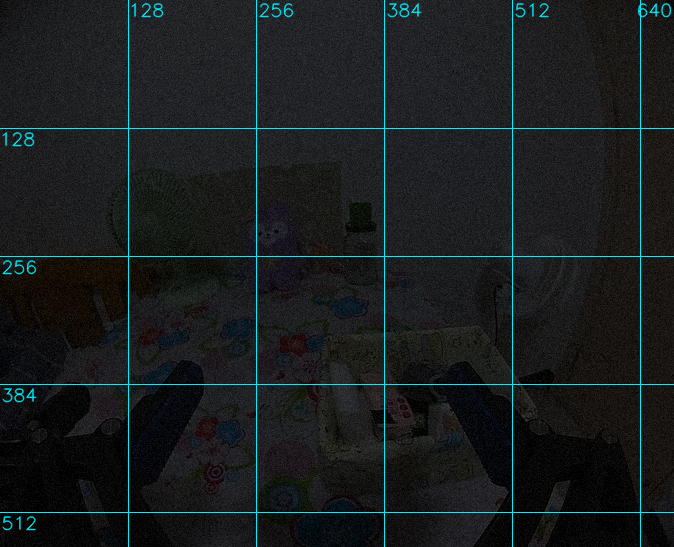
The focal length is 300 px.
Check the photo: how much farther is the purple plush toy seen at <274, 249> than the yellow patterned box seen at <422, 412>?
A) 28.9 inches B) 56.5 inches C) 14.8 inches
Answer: C)
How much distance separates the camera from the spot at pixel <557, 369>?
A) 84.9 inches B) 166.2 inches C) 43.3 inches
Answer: C)
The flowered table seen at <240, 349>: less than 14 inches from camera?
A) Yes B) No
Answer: B)
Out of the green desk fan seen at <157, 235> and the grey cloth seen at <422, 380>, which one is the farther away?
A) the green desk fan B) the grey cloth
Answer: A)
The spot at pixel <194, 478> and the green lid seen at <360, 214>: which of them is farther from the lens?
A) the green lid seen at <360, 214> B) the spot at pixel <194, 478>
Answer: A)
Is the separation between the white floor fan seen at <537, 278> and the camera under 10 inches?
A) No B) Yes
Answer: A)
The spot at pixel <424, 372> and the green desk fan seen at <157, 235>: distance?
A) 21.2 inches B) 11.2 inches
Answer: A)
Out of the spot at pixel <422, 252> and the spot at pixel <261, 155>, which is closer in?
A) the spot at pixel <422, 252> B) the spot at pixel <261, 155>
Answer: B)
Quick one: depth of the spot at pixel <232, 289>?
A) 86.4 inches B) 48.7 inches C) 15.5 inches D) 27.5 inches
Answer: D)
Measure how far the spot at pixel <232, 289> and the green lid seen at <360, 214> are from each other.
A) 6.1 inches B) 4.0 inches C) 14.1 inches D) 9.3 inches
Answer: C)
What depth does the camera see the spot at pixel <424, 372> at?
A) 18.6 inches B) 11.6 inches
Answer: B)
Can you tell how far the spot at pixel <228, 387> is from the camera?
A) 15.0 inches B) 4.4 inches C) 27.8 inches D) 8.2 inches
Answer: A)
